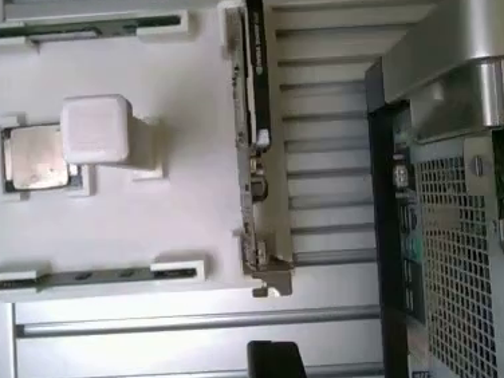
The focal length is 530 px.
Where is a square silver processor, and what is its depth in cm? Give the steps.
Pixel: (34, 158)
Edges: (38, 126), (43, 189)
Span in pixels = sqrt((43 - 38)^2 + (189 - 126)^2) = 63 px
Actual span: about 4.2 cm
Distance = focal length * actual span / span in pixels = 530 * 4.2 / 63 = 35.3 cm
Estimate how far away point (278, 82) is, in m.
0.373
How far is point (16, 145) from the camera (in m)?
0.352
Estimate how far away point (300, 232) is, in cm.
37.0
